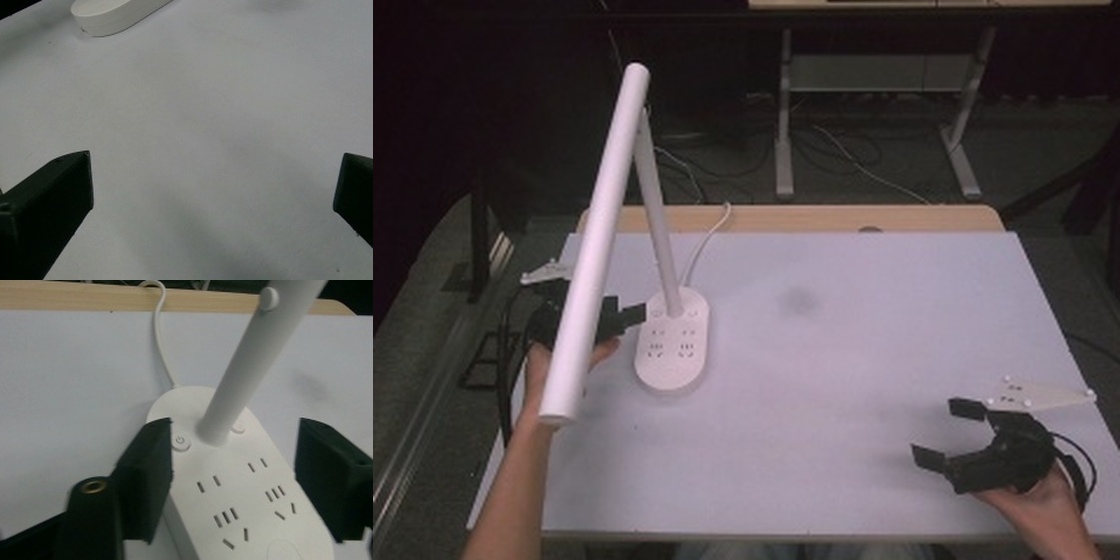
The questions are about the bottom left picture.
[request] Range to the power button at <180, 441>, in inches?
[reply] 7.4
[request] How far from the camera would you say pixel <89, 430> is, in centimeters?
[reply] 21.2
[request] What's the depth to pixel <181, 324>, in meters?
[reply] 0.332
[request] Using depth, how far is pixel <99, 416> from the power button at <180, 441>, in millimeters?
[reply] 77
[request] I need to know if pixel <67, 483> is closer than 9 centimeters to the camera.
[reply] no
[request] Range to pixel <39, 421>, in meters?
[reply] 0.206
